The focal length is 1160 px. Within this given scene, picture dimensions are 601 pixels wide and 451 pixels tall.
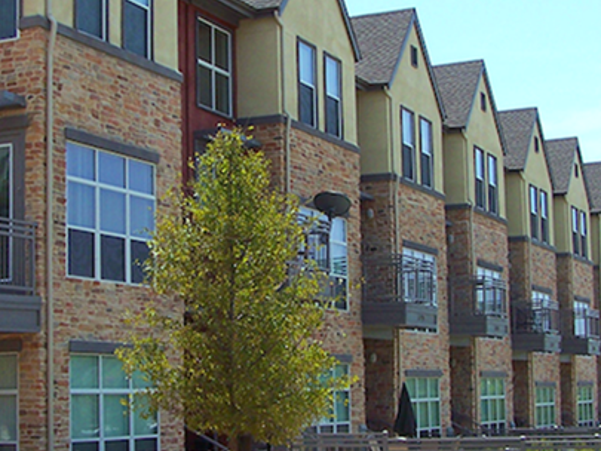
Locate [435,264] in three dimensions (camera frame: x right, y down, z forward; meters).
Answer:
(3.79, 1.11, 32.63)

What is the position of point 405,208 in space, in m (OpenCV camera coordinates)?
(2.97, -0.48, 32.77)

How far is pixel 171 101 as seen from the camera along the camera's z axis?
2242 cm

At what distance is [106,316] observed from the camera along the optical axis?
20.2 meters

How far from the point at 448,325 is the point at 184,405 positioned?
68.6ft

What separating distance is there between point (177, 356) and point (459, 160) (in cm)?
1872

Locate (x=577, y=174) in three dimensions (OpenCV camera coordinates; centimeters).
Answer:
(1234, -227, 5174)

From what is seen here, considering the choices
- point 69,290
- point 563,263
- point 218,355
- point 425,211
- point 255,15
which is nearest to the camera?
point 218,355

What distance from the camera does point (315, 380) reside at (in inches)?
621

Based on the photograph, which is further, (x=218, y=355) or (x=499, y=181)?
(x=499, y=181)

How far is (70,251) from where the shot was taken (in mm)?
19628

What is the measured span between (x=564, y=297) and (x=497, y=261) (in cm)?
985

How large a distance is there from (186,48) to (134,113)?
13.0 ft

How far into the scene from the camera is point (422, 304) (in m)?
30.4

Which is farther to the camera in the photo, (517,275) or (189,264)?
(517,275)

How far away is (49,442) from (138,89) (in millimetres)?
6760

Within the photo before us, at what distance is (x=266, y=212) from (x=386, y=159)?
17215mm

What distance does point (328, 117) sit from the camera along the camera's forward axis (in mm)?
28971

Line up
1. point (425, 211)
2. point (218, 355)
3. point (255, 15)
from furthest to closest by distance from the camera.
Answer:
point (425, 211), point (255, 15), point (218, 355)

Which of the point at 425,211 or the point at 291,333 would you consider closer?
the point at 291,333

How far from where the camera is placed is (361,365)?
29.2 m

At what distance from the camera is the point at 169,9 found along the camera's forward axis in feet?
74.3

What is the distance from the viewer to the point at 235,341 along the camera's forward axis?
48.3ft
